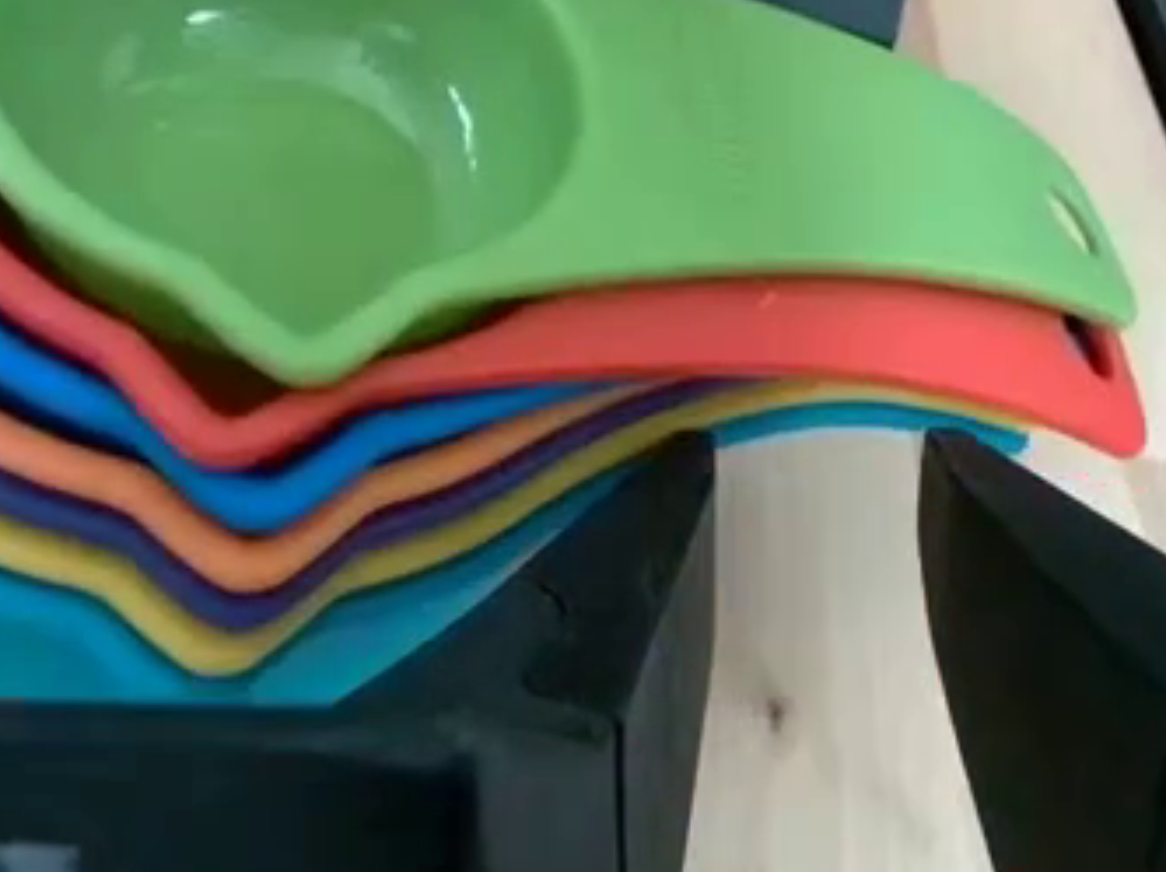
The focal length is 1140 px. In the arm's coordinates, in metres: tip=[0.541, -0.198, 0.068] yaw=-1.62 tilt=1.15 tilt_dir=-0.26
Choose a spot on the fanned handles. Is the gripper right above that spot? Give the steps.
Fanned handles: pixel (908, 316)
Spot straight below the gripper: (811, 472)
Gap right in the picture ≈ -0.001 m
Gap up in the picture ≈ 0.003 m
Picture right, in the arm's axes = (cos(yaw), sin(yaw)) = (cos(-1.62), sin(-1.62)) = (-0.049, -0.999)
Picture up, in the arm's axes = (-sin(yaw), cos(yaw)) = (0.999, -0.049)
Move = gap right × picture right + gap up × picture up = -0.001 × (-0.049, -0.999) + 0.003 × (0.999, -0.049) = (0.003, 0.001) m
Goal = tip + move = (0.541, -0.198) + (0.003, 0.001) = (0.544, -0.197) m
Distance to move = √(0.003² + 0.001²) = 0.003 m
Lined up (within 0.02 m)? 0.003 < 0.02, so yes
